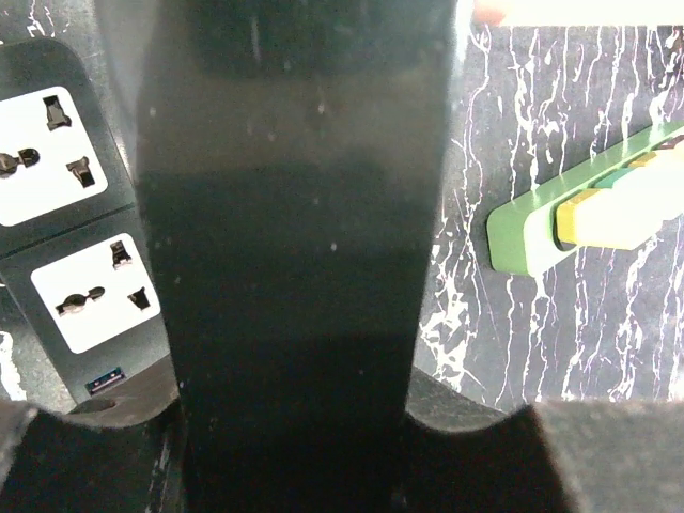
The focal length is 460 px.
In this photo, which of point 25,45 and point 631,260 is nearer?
point 25,45

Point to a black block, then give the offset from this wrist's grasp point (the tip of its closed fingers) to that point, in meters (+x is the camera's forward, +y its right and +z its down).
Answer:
(290, 215), offset (-0.092, 0.011, -0.024)

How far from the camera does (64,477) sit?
0.189ft

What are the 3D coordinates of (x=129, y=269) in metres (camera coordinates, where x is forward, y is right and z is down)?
(0.156, -0.075, 0.005)

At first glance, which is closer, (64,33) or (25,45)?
(25,45)

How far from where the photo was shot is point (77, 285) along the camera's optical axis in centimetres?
14.6

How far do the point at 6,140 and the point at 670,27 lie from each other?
1.699 feet

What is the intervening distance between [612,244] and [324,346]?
0.282 meters

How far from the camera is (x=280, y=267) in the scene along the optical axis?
6.0 centimetres

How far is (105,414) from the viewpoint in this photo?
0.071m

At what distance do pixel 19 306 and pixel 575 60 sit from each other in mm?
387

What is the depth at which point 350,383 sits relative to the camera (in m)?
0.072

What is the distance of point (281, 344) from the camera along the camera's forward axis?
0.219 feet

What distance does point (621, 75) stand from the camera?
1.305 feet

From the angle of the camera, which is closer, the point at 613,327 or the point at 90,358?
the point at 90,358

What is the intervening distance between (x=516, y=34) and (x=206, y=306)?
32.3cm

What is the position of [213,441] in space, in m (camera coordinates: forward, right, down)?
(0.074, -0.021, 0.031)

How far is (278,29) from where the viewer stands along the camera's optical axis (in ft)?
0.151
